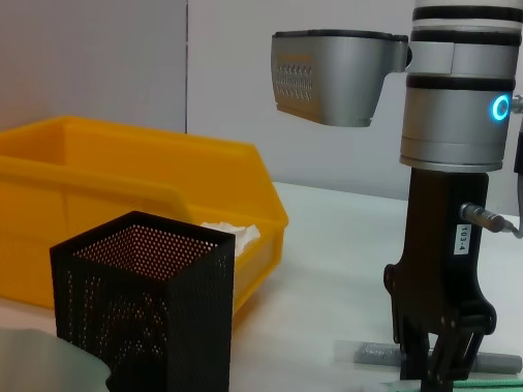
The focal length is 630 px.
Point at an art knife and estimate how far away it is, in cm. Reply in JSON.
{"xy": [494, 389], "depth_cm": 41.5}
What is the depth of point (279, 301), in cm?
52.4
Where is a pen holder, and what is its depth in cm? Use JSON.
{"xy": [148, 331], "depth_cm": 31.5}
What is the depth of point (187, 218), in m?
0.403
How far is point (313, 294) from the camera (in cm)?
54.3
